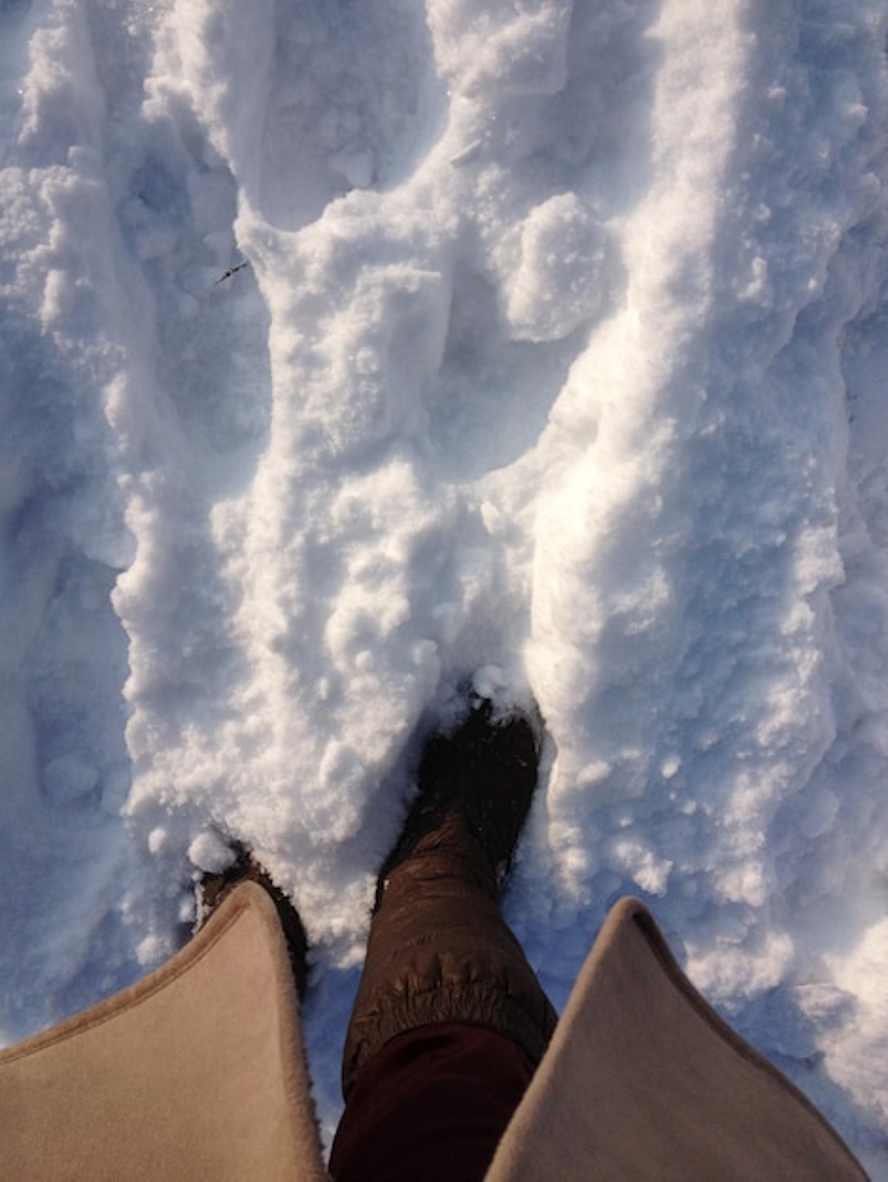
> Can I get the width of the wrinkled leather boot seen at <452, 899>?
That'd be about 9.0 centimetres.
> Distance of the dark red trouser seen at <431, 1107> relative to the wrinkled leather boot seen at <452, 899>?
About 17.6 centimetres.
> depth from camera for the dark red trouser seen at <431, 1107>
That's 68.5 centimetres.
